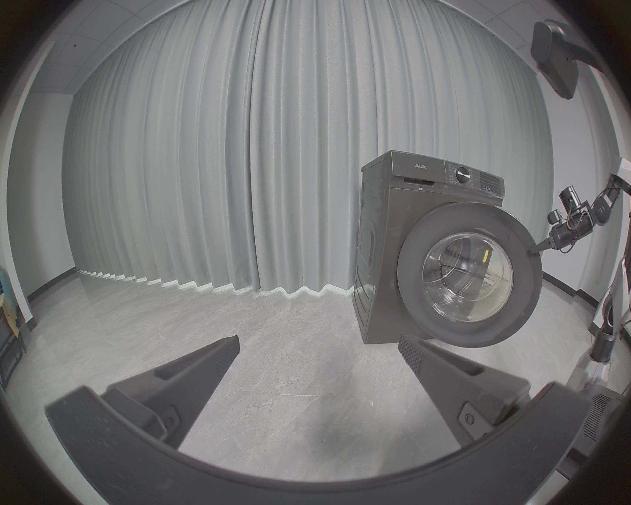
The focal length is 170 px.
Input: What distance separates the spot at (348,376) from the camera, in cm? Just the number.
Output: 60.0
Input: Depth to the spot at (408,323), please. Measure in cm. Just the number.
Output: 69.1
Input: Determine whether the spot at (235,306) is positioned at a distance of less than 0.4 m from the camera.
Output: no
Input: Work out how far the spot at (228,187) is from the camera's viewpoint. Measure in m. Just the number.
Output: 0.954
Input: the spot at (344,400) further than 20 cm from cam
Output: yes
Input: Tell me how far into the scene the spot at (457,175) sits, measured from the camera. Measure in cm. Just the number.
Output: 46.5
